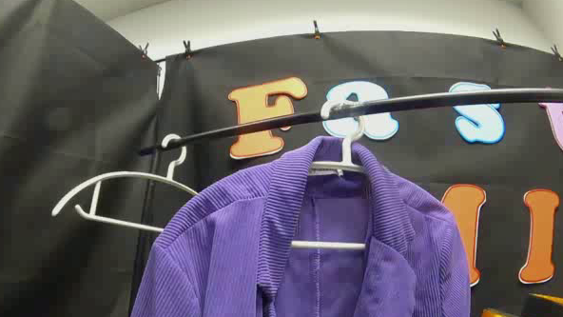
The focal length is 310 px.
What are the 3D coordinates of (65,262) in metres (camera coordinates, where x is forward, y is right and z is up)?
(0.590, -0.547, -0.294)

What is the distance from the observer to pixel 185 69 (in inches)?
47.95

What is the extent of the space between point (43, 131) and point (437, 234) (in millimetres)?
872

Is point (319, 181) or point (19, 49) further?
point (19, 49)

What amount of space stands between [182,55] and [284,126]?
108.1 centimetres

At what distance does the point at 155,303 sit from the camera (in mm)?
219

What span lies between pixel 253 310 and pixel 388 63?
0.96m

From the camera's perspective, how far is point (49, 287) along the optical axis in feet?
1.72

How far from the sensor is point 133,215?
0.87 meters

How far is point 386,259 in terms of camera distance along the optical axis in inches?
11.31

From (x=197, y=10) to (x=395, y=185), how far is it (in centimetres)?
241.8

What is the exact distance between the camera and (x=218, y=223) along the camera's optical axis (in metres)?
0.27

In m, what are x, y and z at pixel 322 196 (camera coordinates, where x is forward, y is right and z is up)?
(0.336, 0.047, -0.046)

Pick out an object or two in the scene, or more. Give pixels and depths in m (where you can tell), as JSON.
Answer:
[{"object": "black rail", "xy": [449, 101], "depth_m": 0.308}, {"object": "white hanger", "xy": [344, 161]}, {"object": "purple corduroy jacket", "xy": [240, 304], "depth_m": 0.226}]

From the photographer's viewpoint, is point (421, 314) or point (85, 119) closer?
point (421, 314)

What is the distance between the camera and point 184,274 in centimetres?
23.9

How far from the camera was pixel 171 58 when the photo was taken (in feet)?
4.25

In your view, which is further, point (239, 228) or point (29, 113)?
point (29, 113)
